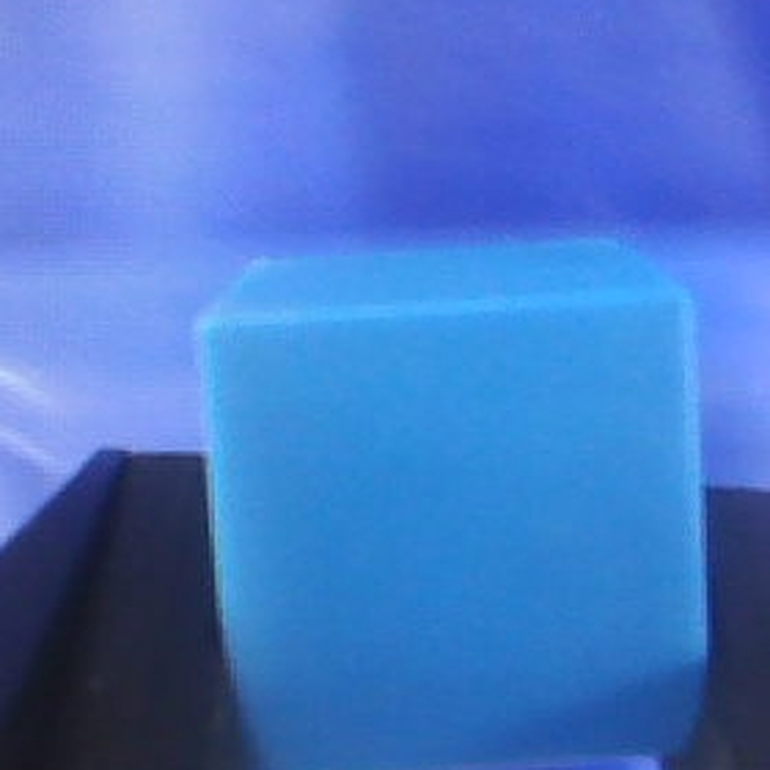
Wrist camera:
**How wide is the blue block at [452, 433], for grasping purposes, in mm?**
Best guess: 34 millimetres.

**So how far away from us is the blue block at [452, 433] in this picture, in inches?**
3.7 inches from the camera.

